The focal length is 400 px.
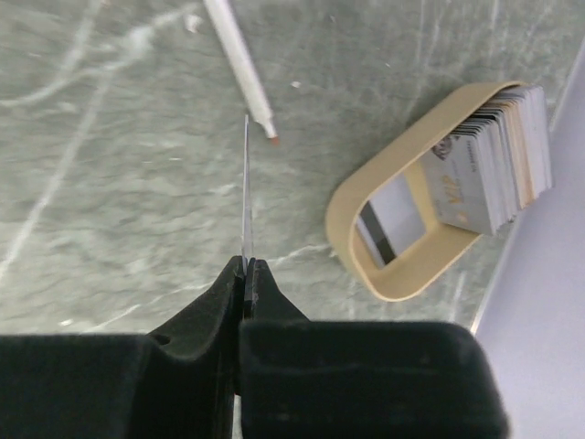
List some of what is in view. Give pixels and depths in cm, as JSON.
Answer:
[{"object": "tan tray", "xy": [345, 247], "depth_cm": 29.1}, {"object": "thin white stick", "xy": [240, 64], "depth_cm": 24.1}]

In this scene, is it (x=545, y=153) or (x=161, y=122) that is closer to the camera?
(x=161, y=122)

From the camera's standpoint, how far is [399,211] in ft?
1.087

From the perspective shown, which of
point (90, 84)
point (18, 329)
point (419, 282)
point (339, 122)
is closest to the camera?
point (90, 84)

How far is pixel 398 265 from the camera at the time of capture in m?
0.342

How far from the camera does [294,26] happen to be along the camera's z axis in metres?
0.256

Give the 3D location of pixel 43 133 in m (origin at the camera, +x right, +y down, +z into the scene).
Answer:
(-0.140, -0.049, 0.212)

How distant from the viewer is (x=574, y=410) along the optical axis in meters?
0.395

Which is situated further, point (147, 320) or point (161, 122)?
point (147, 320)

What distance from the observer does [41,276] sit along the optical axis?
0.765ft

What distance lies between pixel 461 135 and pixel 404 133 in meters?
0.041

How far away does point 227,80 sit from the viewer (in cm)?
24.8

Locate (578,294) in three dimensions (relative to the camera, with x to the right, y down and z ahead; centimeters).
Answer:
(27.7, 7.3, 40.3)

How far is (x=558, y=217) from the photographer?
0.425 m

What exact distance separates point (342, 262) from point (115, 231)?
170 millimetres

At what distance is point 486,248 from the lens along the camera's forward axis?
1.327 ft

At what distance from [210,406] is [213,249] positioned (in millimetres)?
228

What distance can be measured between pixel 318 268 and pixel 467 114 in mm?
155
